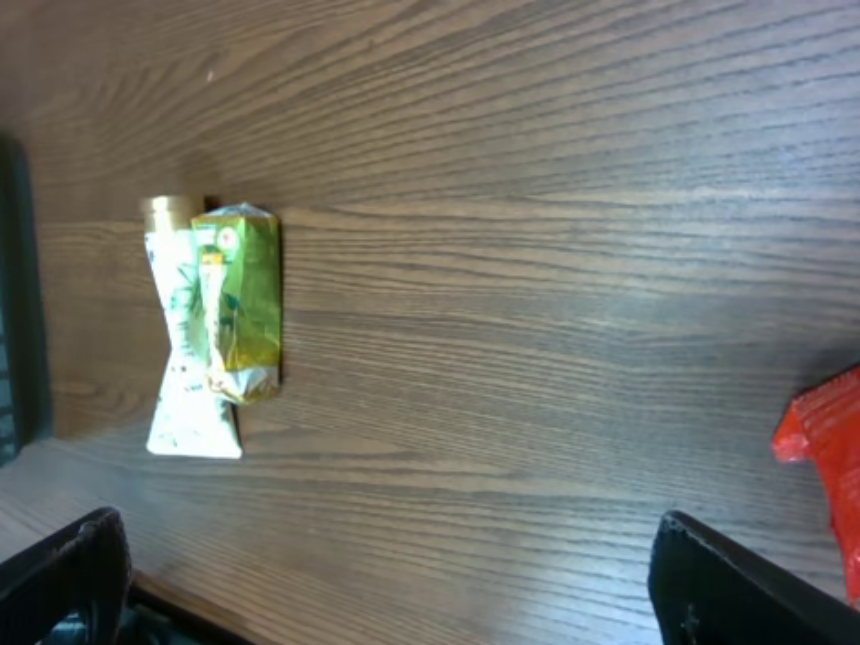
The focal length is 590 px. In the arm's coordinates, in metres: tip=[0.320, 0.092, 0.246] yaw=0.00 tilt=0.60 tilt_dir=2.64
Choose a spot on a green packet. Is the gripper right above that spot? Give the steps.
Green packet: at (236, 331)
Going straight down, the gripper lands at: (637, 331)
Gap right in the image ≈ -0.256 m
Gap up in the image ≈ -0.019 m
Image right, in the arm's axes = (cos(yaw), sin(yaw)) = (cos(0.00), sin(0.00)) = (1.000, 0.000)
Image up, in the arm's axes = (-sin(yaw), cos(yaw)) = (0.000, 1.000)
Move = gap right × image right + gap up × image up = -0.256 × (1.000, 0.000) + (-0.019) × (0.000, 1.000) = (-0.256, -0.019) m
Target = tip + move = (0.320, 0.092) + (-0.256, -0.019) = (0.064, 0.073) m
Length of the move = √((-0.256)² + (-0.019)²) = 0.257 m
Lined up (within 0.02 m)? 0.257 ≥ 0.02, so no
